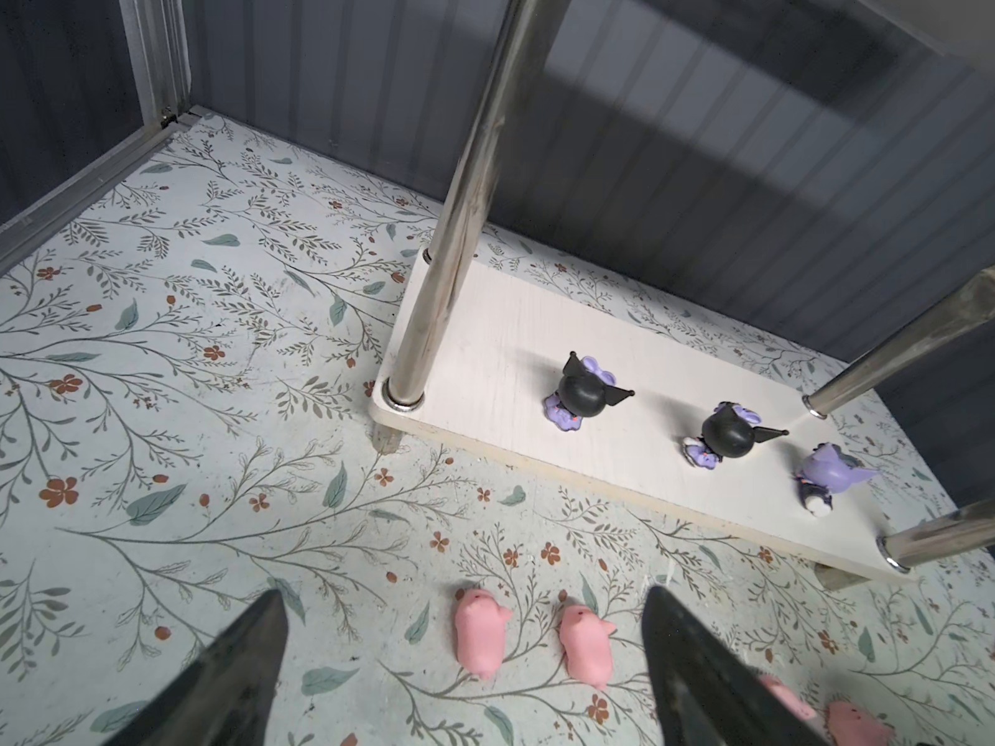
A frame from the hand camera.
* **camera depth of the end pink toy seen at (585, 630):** 28.4 centimeters
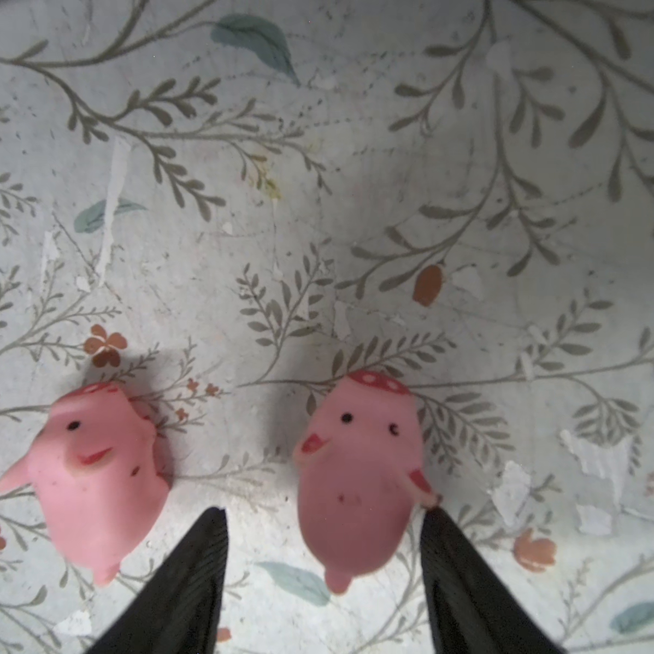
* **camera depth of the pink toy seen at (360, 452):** 8.5 centimeters
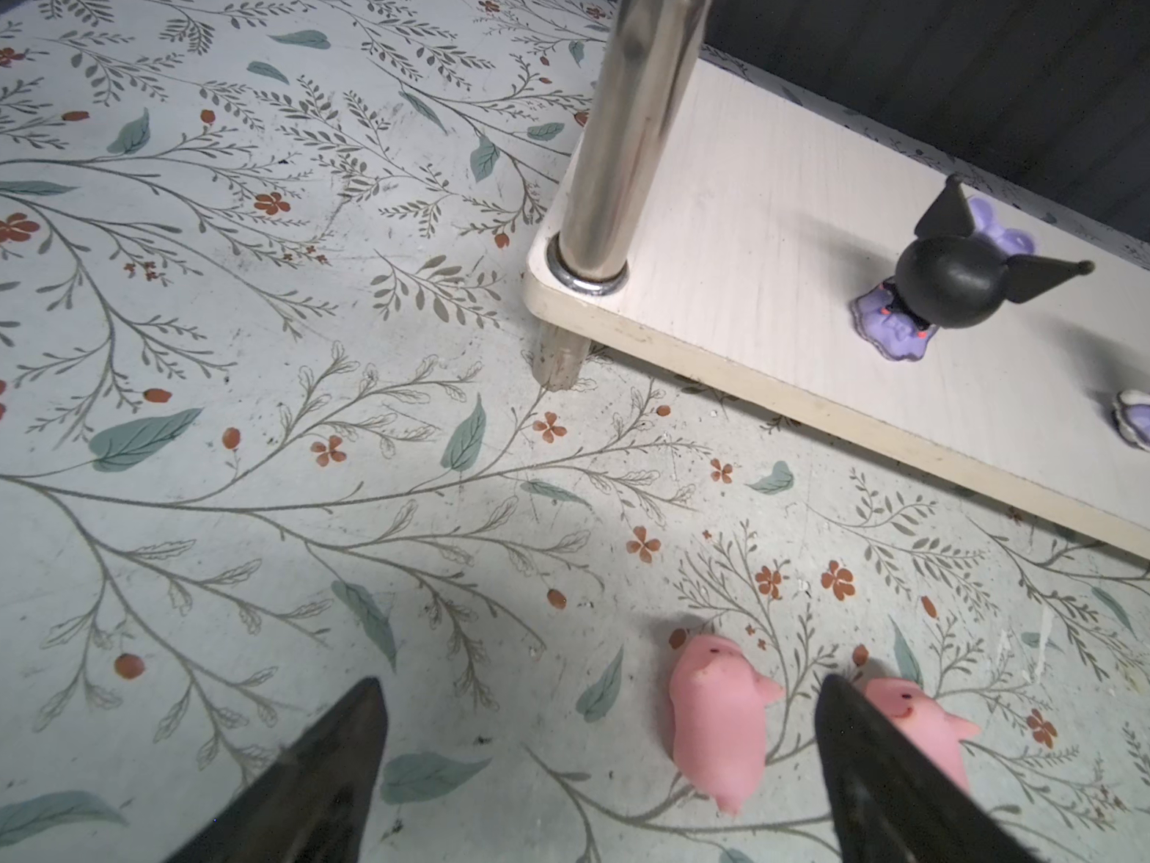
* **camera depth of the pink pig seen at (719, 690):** 16.2 centimeters
